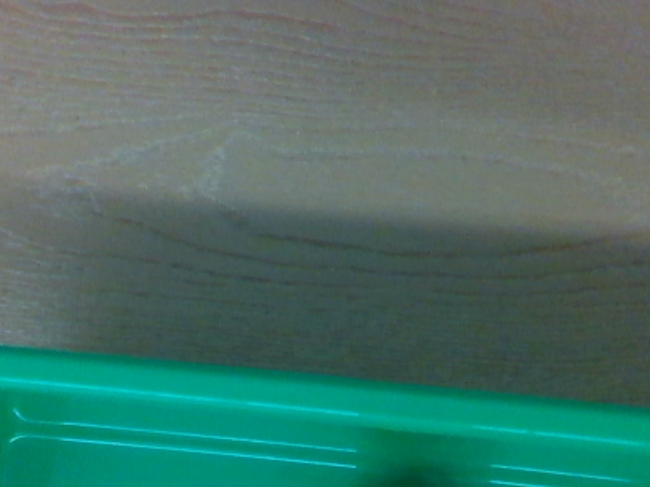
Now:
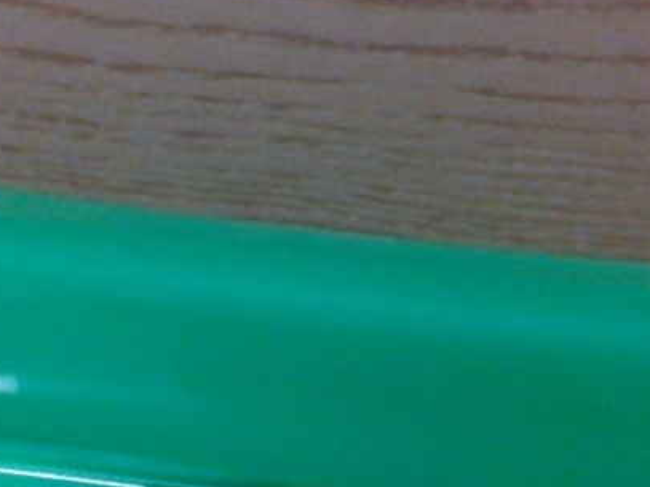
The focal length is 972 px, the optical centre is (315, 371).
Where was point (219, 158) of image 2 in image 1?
[327, 319]
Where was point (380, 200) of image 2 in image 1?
[397, 335]
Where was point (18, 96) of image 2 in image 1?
[240, 295]
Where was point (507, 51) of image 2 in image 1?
[447, 273]
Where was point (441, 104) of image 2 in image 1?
[421, 295]
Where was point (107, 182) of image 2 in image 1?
[279, 331]
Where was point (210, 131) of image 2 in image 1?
[323, 308]
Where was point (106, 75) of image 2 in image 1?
[278, 286]
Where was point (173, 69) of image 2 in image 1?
[306, 282]
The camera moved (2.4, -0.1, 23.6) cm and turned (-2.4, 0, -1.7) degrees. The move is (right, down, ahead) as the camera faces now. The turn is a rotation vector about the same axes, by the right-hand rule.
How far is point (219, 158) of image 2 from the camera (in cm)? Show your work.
Match in image 1: (327, 319)
Lens distortion: small
Without the rotation = (327, 319) rotated by (2.4, 0, 1.7) degrees = (329, 278)
Parallax in y = 278 - 158 = 120 px
Pixels from centre = 278 - 371 = -93 px
Depth = (focal length * move down - pixels from centre * move ahead) / parallax = (972 * (-0.1) - (-93) * 23.6) / 120 = (-97.2 - (-2194.8)) / 120 = 2097.6 / 120 = 17.5 cm
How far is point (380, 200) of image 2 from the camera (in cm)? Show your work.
Match in image 1: (397, 335)
Lens distortion: small
Without the rotation = (397, 335) rotated by (2.4, 0, 1.7) degrees = (399, 297)
Parallax in y = 297 - 200 = 97 px
Pixels from centre = 297 - 371 = -74 px
Depth = (focal length * move down - pixels from centre * move ahead) / parallax = (972 * (-0.1) - (-74) * 23.6) / 97 = (-97.2 - (-1746.4)) / 97 = 1649.2 / 97 = 17.0 cm
